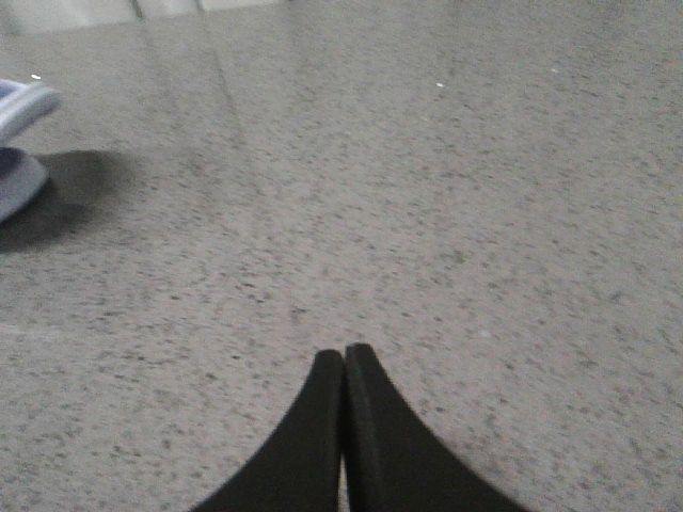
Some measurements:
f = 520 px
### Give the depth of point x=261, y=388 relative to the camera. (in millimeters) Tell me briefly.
The range from the camera to point x=261, y=388 is 209mm.

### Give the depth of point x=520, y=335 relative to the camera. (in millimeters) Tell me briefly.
The range from the camera to point x=520, y=335 is 205mm.

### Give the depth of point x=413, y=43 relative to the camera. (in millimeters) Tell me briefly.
The range from the camera to point x=413, y=43 is 409mm.

